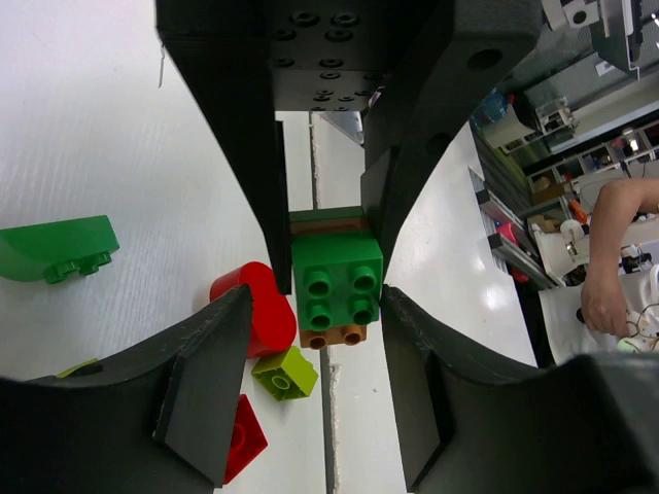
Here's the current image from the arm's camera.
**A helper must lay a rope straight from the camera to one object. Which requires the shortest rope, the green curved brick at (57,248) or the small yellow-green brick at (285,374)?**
the green curved brick

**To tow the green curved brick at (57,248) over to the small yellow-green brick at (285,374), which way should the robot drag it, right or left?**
right

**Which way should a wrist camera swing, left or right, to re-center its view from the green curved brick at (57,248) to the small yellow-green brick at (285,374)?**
right

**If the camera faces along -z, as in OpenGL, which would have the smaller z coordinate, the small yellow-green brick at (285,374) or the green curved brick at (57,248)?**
the small yellow-green brick

